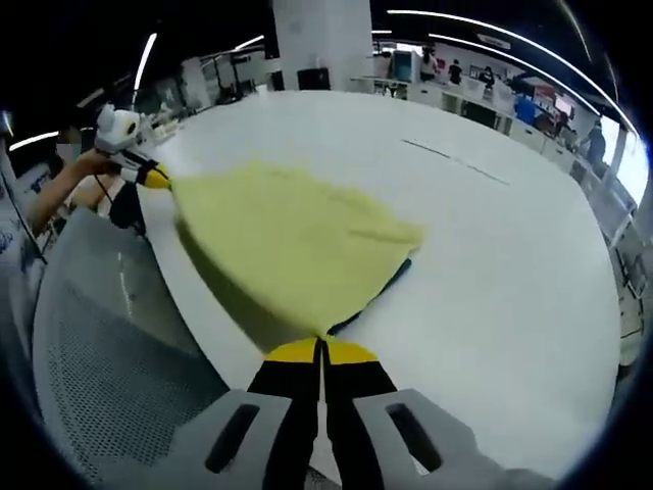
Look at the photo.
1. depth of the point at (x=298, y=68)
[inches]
92.3in from the camera.
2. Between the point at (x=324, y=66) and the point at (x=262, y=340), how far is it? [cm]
Somewhere around 309.3cm.
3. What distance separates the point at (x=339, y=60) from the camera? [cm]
Estimated at 205.0cm.
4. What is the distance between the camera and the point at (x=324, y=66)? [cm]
210.9cm or so.
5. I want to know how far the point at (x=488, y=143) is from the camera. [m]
It's about 0.502m away.
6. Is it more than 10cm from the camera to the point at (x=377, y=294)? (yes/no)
Yes
